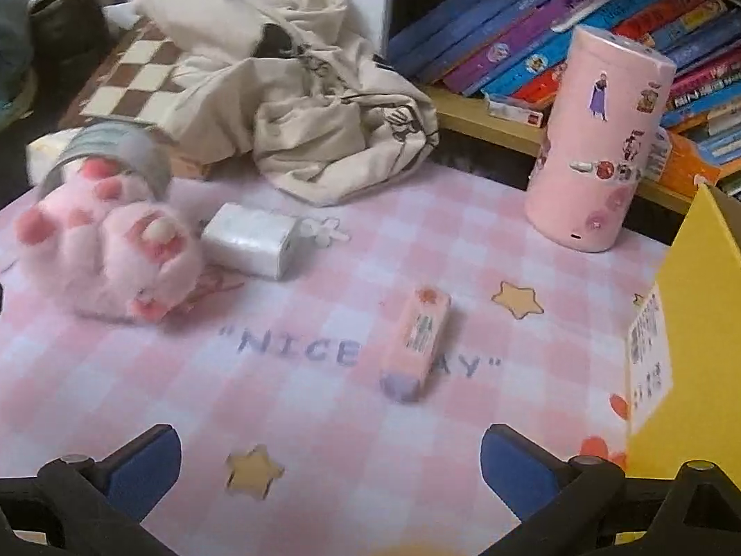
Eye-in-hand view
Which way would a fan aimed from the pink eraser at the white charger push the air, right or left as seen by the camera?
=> left
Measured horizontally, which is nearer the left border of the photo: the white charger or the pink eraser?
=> the white charger
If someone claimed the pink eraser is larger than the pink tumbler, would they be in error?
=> yes
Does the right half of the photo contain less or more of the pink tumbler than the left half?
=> more
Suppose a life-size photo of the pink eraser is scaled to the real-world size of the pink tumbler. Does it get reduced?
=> no
